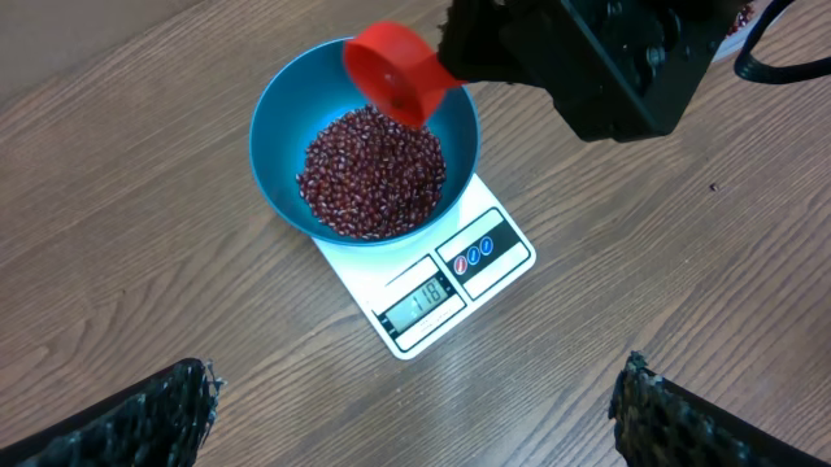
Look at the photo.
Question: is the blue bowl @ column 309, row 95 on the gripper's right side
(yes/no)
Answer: no

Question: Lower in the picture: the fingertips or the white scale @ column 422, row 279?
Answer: the fingertips

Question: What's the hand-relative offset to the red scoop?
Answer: left 0.4 inches, up 1.9 inches, forward 6.7 inches

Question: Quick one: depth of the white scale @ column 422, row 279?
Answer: 14.2 inches

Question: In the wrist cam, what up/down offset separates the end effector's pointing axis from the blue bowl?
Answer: up 0.9 inches

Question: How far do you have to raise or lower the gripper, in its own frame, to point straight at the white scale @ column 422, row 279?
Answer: down 4.7 inches

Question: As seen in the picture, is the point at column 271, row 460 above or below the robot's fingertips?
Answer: below

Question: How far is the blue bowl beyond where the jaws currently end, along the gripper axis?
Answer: 11.4 inches

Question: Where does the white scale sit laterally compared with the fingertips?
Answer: right 0.2 inches

